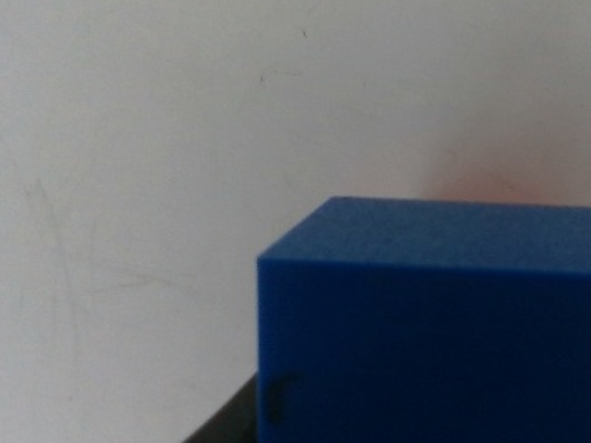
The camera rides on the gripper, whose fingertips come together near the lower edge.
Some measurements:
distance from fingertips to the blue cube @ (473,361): 0.027 meters
